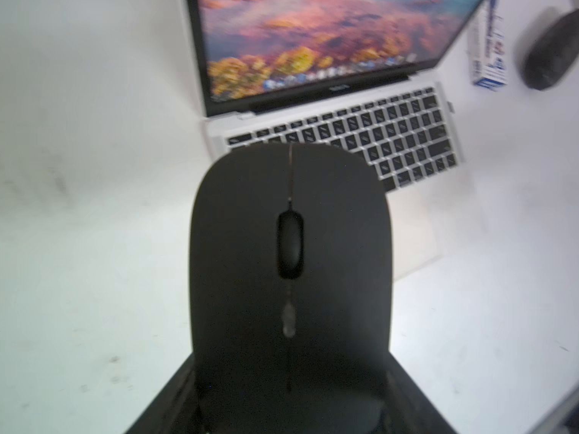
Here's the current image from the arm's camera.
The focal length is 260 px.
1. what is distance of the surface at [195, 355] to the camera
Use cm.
7.1 cm.
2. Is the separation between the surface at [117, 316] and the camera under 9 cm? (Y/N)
N.
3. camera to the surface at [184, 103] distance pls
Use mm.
245 mm.
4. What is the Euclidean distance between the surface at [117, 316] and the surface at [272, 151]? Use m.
0.226 m.
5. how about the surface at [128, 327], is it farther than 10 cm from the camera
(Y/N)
Y.
